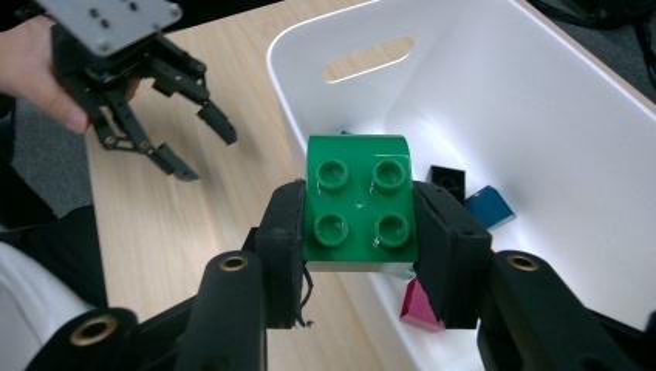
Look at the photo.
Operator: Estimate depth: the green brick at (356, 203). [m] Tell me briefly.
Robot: 0.088 m from the camera.
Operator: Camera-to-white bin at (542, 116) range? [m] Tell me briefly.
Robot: The white bin at (542, 116) sits about 0.246 m away.
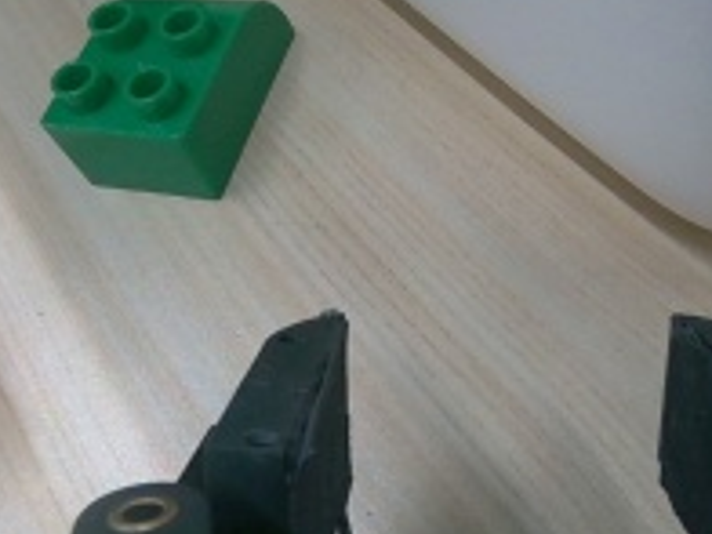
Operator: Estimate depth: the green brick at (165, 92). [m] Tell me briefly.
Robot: 0.150 m from the camera.
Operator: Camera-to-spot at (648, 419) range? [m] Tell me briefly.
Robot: The spot at (648, 419) sits about 0.120 m away.
